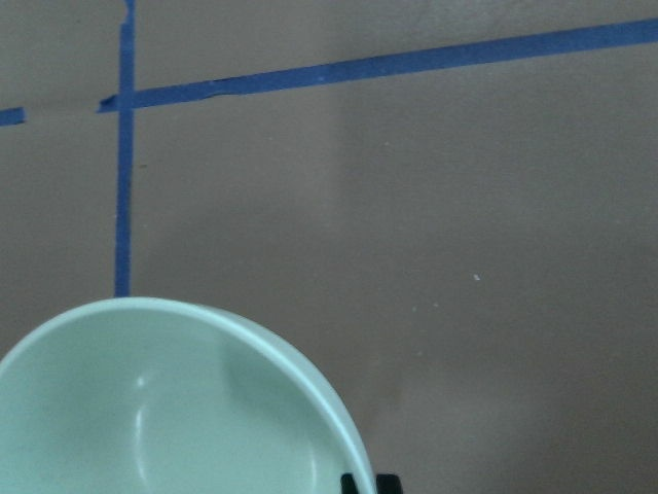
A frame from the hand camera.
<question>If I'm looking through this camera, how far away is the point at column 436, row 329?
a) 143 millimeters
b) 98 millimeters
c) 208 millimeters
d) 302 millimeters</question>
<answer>c</answer>
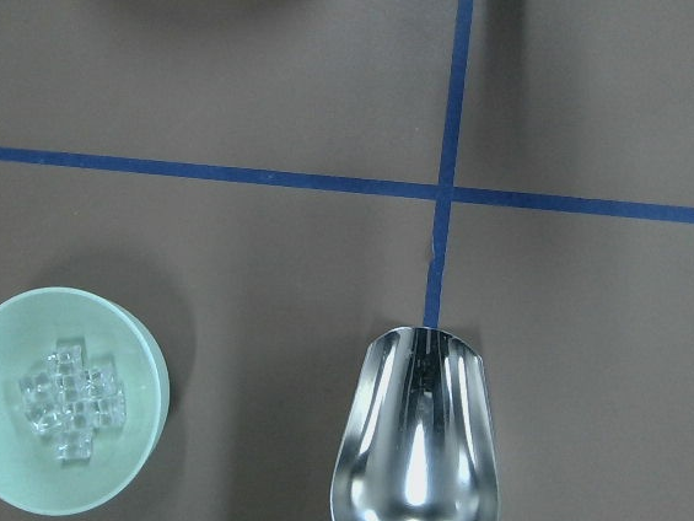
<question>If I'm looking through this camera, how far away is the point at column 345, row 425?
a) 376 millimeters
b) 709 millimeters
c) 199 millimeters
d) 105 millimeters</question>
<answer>a</answer>
